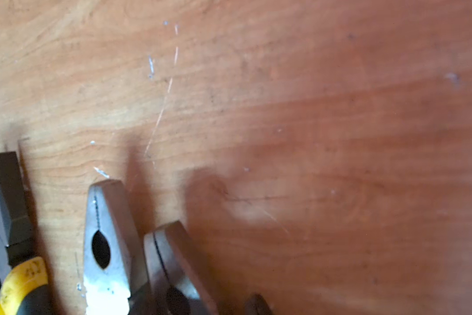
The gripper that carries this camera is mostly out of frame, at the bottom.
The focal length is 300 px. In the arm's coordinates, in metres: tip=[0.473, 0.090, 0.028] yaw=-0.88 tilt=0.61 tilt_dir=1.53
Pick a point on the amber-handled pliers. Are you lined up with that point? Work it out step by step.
Amber-handled pliers: pixel (182, 297)
Going straight down, the gripper lands at: (200, 313)
Offset right in the image ~ -0.003 m
Offset up in the image ~ 0.007 m
Image right, in the arm's axes = (cos(yaw), sin(yaw)) = (cos(-0.88), sin(-0.88)) = (0.637, -0.771)
Image up, in the arm's axes = (-sin(yaw), cos(yaw)) = (0.771, 0.637)
Move = offset right * image right + offset up * image up = -0.003 * (0.637, -0.771) + 0.007 * (0.771, 0.637) = (0.003, 0.007) m
New position = tip + move = (0.473, 0.090) + (0.003, 0.007) = (0.476, 0.097) m
Length of the move = sqrt(0.003**2 + 0.007**2) = 0.008 m
Lined up (within 0.02 m)? 0.008 < 0.02, so yes
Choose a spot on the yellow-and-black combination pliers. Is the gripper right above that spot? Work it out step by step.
Yellow-and-black combination pliers: pixel (3, 214)
Going straight down, the gripper lands at: (200, 313)
Offset right in the image ~ -0.100 m
Offset up in the image ~ 0.017 m
Image right, in the arm's axes = (cos(yaw), sin(yaw)) = (cos(-0.88), sin(-0.88)) = (0.637, -0.771)
Image up, in the arm's axes = (-sin(yaw), cos(yaw)) = (0.771, 0.637)
Move = offset right * image right + offset up * image up = -0.100 * (0.637, -0.771) + 0.017 * (0.771, 0.637) = (-0.051, 0.088) m
New position = tip + move = (0.473, 0.090) + (-0.051, 0.088) = (0.422, 0.178) m
Length of the move = sqrt((-0.051)**2 + 0.088**2) = 0.102 m
Lined up (within 0.02 m)? 0.102 >= 0.02, so no
